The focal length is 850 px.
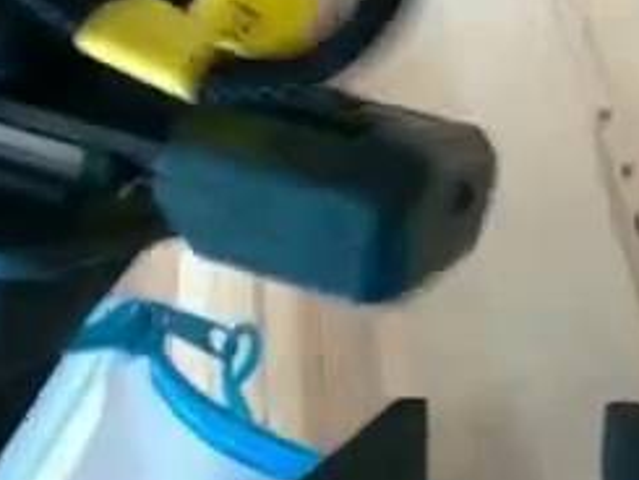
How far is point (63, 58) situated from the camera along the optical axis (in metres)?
0.14

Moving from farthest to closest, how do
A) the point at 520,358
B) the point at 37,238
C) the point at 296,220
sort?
the point at 520,358 → the point at 37,238 → the point at 296,220

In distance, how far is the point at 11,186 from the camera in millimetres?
142

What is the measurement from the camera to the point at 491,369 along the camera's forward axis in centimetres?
23.9

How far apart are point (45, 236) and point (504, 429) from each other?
13.9cm

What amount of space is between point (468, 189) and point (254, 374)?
20.0cm

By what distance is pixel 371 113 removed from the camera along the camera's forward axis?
0.361 feet

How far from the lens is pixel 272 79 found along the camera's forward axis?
4.49 inches

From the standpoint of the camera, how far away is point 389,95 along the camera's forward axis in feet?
1.12

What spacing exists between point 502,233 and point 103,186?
157 millimetres

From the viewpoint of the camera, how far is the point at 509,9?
1.089 ft

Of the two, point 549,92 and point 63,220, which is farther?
point 549,92

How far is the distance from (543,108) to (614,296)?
0.09 meters

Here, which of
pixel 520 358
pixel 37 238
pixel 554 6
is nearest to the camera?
pixel 37 238

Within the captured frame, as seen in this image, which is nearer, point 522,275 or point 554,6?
point 522,275

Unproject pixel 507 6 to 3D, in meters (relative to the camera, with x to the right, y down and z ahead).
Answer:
(0.075, -0.093, 0.334)

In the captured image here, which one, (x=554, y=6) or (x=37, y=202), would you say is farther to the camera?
(x=554, y=6)

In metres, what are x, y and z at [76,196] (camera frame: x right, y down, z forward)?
(-0.037, -0.006, 0.139)

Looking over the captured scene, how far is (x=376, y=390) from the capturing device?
26.0 centimetres

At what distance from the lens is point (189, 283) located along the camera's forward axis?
35.2 centimetres

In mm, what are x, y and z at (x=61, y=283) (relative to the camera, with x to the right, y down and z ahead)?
(-44, 8, 154)

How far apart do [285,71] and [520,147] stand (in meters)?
0.18

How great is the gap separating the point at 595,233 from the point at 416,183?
15.9 centimetres
